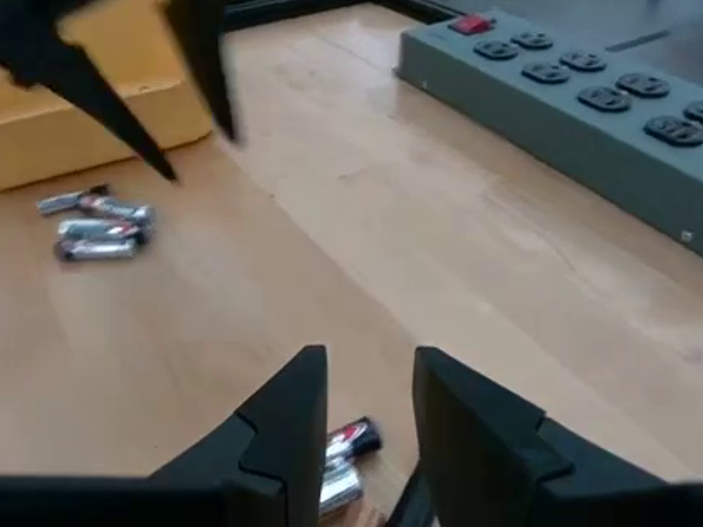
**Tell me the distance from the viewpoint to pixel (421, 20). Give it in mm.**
Approx. 596 millimeters

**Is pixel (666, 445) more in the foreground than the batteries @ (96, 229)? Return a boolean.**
True

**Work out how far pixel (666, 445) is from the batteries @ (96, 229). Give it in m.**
Approx. 0.293 meters

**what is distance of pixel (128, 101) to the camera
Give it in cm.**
Approx. 34.0 centimeters

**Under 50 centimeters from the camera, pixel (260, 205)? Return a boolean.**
True

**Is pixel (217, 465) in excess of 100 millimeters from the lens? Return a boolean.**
False

